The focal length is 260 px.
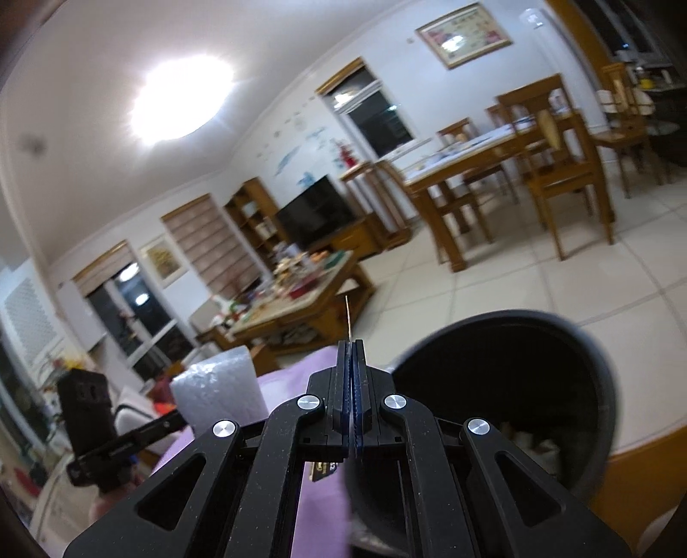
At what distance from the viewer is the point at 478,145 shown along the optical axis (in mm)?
1469

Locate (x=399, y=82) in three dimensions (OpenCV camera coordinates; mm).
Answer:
(732, -2769, 2739)

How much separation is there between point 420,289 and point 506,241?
2.923 ft

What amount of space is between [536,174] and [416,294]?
135.3cm

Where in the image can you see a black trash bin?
(609, 386)

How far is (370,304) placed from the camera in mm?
2511

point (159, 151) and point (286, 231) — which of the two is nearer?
point (159, 151)

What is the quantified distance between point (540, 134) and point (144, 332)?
15.774ft

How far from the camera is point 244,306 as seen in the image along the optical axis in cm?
368.7

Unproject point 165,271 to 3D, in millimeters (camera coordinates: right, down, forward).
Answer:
(-2898, -268, 3590)

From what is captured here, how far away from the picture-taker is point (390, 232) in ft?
12.319

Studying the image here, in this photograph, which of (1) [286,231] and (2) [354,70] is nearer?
(2) [354,70]

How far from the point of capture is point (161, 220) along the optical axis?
3.681m

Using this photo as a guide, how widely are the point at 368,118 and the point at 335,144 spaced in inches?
25.23

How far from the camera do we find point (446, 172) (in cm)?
161.1

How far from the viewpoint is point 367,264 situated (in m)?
3.596

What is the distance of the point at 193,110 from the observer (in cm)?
219.1

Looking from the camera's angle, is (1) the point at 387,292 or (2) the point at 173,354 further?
(2) the point at 173,354
